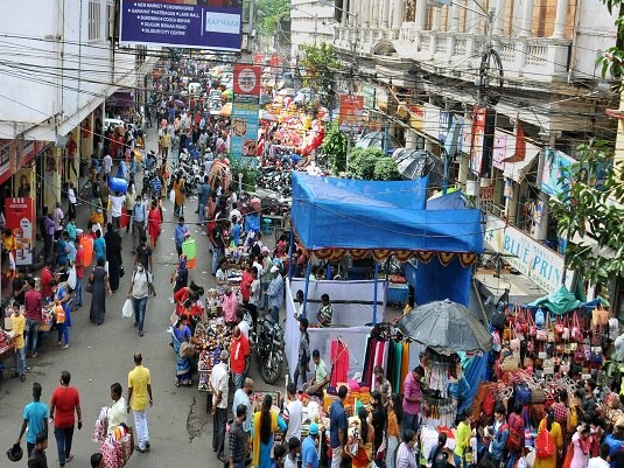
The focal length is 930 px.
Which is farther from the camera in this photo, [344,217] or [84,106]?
[84,106]

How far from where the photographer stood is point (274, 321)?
52.8 ft

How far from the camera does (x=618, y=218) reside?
8.10 metres

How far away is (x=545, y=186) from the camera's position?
20.8m

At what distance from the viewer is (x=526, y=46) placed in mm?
23538

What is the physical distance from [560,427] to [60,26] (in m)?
12.2

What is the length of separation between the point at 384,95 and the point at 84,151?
45.2 ft

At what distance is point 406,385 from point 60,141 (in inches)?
357

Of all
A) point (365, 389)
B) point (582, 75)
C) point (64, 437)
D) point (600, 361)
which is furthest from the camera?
point (582, 75)

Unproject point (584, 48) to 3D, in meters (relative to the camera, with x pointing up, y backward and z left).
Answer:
(4.31, -21.88, -6.34)

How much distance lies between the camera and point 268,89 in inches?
2482

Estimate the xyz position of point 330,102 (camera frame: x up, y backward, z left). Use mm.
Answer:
(6733, -47776, -951)

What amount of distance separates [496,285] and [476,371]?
6.40 m

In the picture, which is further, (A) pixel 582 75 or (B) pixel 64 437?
(A) pixel 582 75

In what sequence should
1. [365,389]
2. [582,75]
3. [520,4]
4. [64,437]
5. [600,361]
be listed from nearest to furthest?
[64,437] → [365,389] → [600,361] → [582,75] → [520,4]

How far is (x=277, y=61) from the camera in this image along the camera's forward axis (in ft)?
234

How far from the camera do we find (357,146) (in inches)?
1267

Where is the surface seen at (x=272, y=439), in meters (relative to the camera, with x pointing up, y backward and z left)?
(-2.52, -11.38, 0.49)

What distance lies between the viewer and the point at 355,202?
15659 mm

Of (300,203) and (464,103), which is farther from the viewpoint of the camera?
(464,103)

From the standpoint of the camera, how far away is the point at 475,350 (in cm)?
1304

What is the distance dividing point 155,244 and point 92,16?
5957mm

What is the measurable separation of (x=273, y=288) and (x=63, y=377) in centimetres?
664
